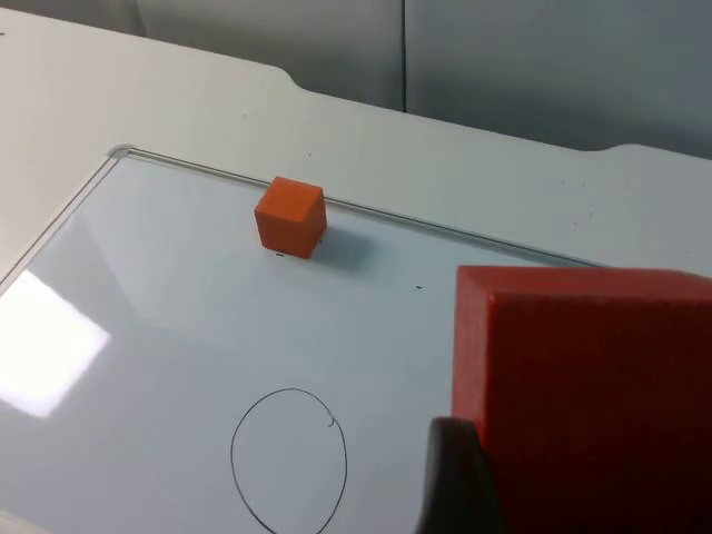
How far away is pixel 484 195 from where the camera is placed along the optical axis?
2.277ft

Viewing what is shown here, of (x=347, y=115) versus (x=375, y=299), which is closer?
(x=375, y=299)

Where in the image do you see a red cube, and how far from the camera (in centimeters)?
[579,378], 10.0 centimeters

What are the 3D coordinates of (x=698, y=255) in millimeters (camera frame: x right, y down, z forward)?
(317, -29, 632)

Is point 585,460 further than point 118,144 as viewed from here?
No

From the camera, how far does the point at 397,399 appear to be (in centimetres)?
54.9

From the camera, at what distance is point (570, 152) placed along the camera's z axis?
727 mm

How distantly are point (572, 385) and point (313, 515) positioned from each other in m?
0.428

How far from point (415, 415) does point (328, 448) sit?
0.074 m

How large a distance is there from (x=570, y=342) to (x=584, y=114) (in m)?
0.724

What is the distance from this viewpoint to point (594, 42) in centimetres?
68.9

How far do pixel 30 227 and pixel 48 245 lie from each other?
0.039 meters

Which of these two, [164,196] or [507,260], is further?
[164,196]

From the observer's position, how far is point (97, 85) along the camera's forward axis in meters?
0.842

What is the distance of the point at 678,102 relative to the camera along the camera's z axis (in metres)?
0.705

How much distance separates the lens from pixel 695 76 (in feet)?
2.214

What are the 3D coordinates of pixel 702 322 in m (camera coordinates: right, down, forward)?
(0.050, 0.005, 0.098)

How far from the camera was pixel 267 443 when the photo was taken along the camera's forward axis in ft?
1.742
